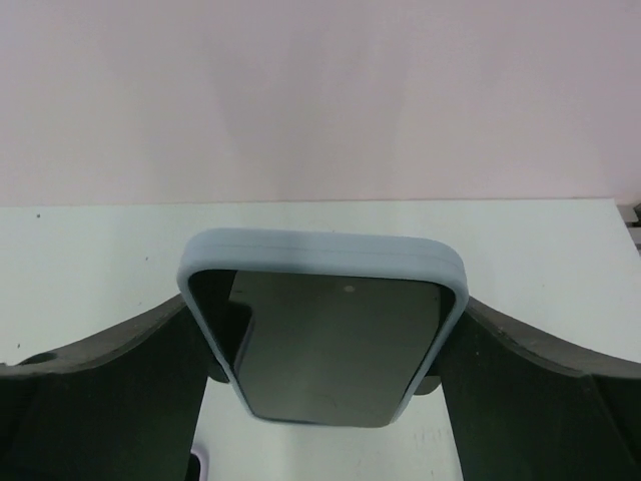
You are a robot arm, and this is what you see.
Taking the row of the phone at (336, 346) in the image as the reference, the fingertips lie above it.
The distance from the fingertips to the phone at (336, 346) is 1.0 inches.
